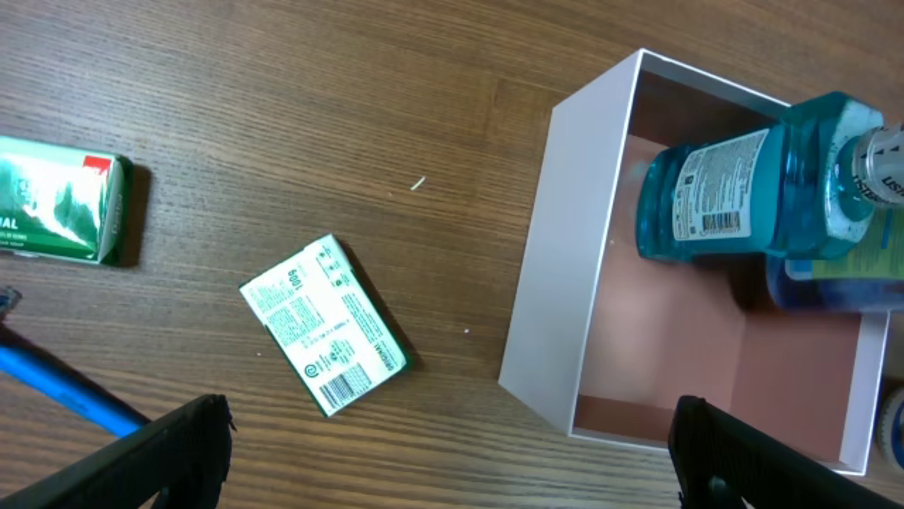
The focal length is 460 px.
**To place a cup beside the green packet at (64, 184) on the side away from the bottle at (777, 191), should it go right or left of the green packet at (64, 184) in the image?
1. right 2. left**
2

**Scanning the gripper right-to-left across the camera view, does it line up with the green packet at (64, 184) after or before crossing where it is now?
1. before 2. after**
2

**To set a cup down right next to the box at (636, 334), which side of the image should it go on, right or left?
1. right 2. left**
1

